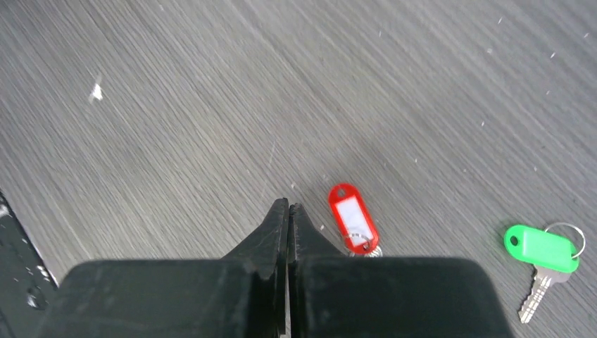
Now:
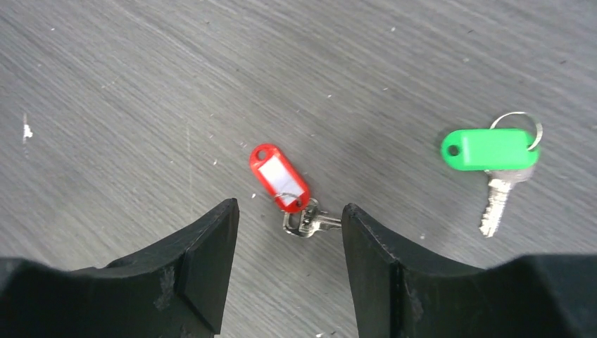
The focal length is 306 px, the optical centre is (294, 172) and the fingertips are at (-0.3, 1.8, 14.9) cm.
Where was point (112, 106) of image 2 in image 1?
[201, 99]
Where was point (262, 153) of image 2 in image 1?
[342, 191]
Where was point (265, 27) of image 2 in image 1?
[373, 82]
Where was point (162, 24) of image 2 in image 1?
[277, 43]
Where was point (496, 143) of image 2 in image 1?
[548, 245]
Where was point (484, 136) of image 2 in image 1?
[539, 236]
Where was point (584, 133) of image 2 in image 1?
out of view
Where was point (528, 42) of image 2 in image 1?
[585, 171]
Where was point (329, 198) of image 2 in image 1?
[393, 250]
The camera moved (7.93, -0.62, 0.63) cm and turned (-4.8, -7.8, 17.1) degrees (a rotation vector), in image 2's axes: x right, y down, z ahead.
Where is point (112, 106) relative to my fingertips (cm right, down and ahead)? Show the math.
Match in image 1: (201, 99)
Lens distortion: small
With the camera's turn undone = (201, 99) rotated by (4.8, 7.8, -17.1) degrees = (222, 99)
Parallax in x = 222 - 112 = 110 px
Pixels from centre = 222 - 294 = -72 px
Depth = (focal length × move right - pixels from centre × move ahead) / parallax = (306 × 7.93 - (-72) × 0.63) / 110 = (2426.58 - (-45.36)) / 110 = 2471.94 / 110 = 22.5 cm
Right of the camera = (x - centre x) × depth / focal length = (112 - 294) × 22.5 / 306 = -13.4 cm
Down from the camera = (y - centre y) × depth / focal length = (106 - 172) × 22.5 / 306 = -4.9 cm
From the fingertips = (right, down, depth) - fingertips = (-13.4, -4.9, 22.5) - (-0.3, 1.8, 14.9) = (-13.1, -6.7, 7.6) cm
If I closed now, would that point be between the fingertips? no
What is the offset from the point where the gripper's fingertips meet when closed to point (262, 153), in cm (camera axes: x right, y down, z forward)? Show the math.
Match in image 1: (342, 191)
Lens distortion: small
With the camera's turn undone = (342, 191) rotated by (4.8, 7.8, -17.1) degrees = (385, 144)
Parallax in x = 385 - 262 = 123 px
Pixels from centre = 385 - 294 = 91 px
Depth = (focal length × move right - pixels from centre × move ahead) / parallax = (306 × 7.93 - 91 × 0.63) / 123 = (2426.58 - 57.33) / 123 = 2369.25 / 123 = 19.3 cm
Right of the camera = (x - centre x) × depth / focal length = (262 - 294) × 19.3 / 306 = -2.0 cm
Down from the camera = (y - centre y) × depth / focal length = (153 - 172) × 19.3 / 306 = -1.2 cm
From the fingertips = (right, down, depth) - fingertips = (-2.0, -1.2, 19.3) - (-0.3, 1.8, 14.9) = (-1.7, -3.0, 4.4) cm
If I closed now, would that point be between the fingertips? no
